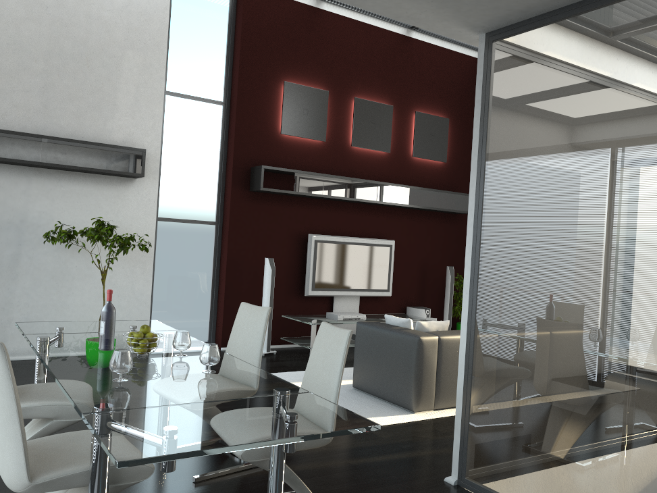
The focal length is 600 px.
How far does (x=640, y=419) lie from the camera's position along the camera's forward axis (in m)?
2.69

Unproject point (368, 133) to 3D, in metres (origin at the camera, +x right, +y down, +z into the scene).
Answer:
(0.56, -1.58, 8.38)

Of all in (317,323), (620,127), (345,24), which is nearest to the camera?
(620,127)

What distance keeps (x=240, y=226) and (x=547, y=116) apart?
4832mm

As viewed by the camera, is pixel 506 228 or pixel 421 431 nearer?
pixel 506 228

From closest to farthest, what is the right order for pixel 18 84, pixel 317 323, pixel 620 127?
pixel 620 127, pixel 18 84, pixel 317 323

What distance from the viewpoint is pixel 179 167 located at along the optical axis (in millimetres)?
7204

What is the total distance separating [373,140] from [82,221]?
404 cm

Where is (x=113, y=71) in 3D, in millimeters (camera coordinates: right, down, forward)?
(-2352, -1912, 6539)

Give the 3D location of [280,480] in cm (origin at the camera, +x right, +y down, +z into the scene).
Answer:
(-21, 102, 261)

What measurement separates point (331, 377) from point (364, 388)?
2721 mm

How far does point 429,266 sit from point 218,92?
13.3 ft

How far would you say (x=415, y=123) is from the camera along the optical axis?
884 centimetres

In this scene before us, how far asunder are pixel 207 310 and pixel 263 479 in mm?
4179

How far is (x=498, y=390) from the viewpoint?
336 centimetres

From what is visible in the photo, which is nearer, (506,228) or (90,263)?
(506,228)

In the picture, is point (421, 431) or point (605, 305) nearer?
point (605, 305)

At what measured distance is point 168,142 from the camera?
23.3ft

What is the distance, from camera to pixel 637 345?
2717 mm

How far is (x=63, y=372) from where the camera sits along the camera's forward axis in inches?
105

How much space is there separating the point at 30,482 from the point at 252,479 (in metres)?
1.54

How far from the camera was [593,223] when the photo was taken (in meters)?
2.93

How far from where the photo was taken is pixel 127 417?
2095 millimetres
